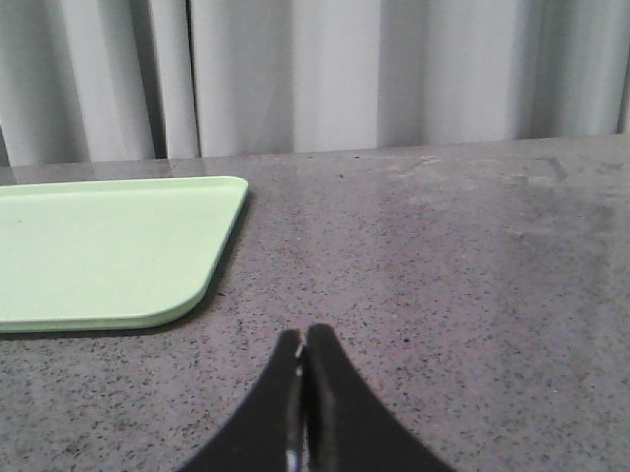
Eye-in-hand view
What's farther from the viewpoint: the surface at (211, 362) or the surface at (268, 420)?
surface at (211, 362)
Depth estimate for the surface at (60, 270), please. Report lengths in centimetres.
37.7
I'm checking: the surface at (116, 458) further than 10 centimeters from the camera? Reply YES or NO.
YES
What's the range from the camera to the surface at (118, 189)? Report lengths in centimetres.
53.9
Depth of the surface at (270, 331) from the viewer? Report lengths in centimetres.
29.5
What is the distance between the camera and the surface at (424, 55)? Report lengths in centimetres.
62.0
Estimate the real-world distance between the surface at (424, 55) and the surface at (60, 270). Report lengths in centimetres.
46.5
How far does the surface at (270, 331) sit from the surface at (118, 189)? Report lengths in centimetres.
32.1
